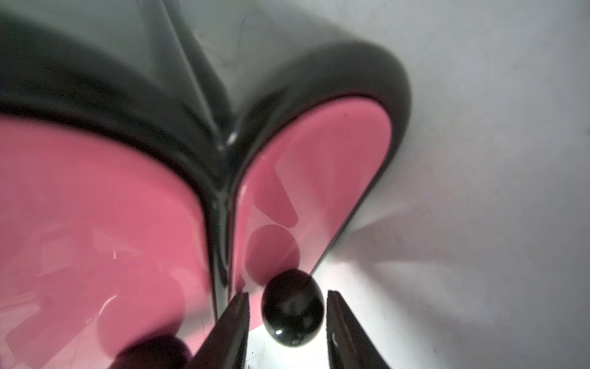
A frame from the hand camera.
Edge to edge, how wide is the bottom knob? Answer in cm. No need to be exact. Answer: 3
